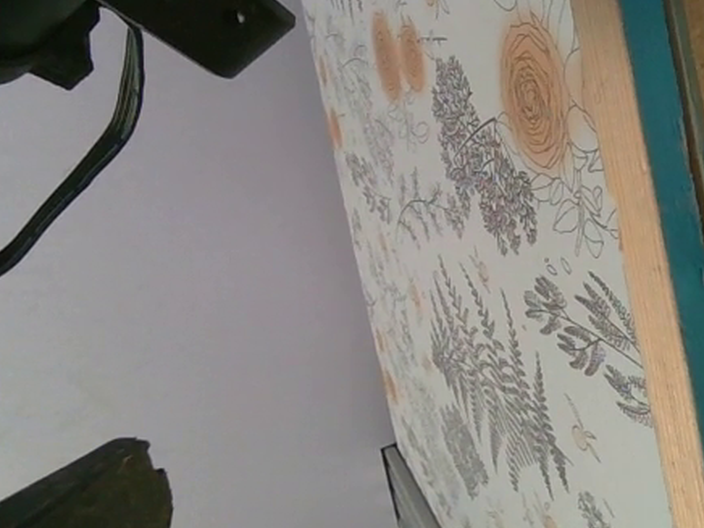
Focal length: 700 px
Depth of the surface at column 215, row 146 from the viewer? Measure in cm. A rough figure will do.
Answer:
55
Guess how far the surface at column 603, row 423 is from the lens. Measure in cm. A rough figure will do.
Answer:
19
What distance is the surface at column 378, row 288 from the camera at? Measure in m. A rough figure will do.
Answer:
0.48
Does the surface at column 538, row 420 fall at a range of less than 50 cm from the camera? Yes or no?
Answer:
yes
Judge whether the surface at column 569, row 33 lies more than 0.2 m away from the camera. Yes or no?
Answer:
no
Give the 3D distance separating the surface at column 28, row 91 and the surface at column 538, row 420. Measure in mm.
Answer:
437
